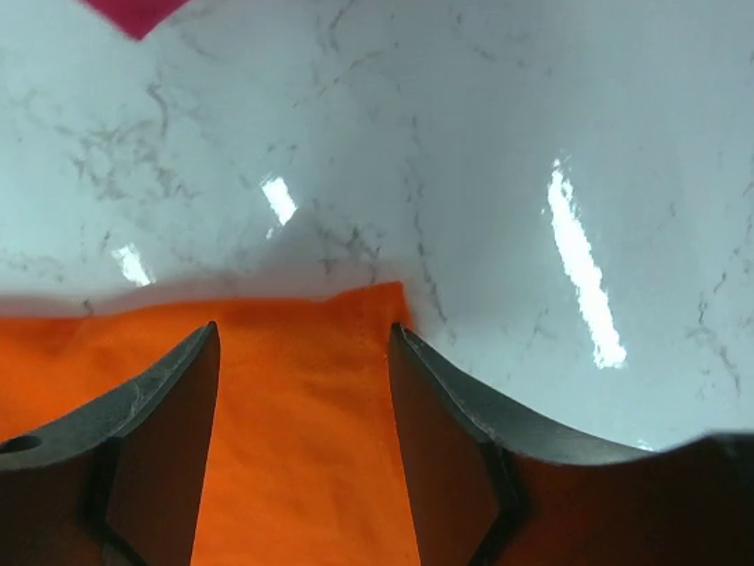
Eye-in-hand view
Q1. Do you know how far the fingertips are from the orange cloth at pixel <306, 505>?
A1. ~8.3 centimetres

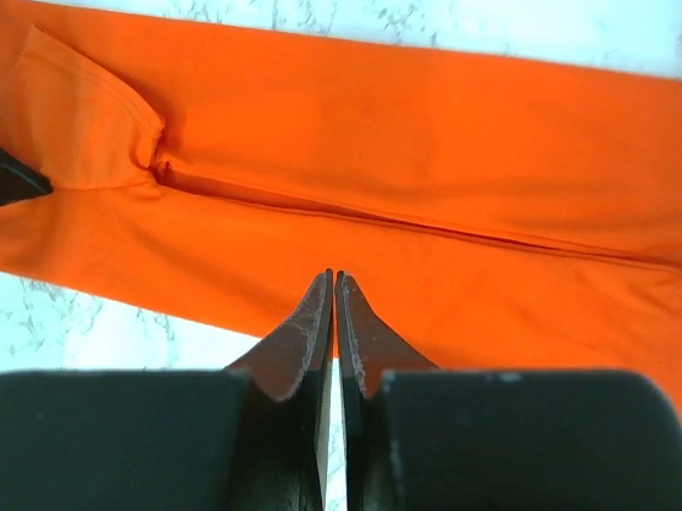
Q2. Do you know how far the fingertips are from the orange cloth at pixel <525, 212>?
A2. ~20.0 centimetres

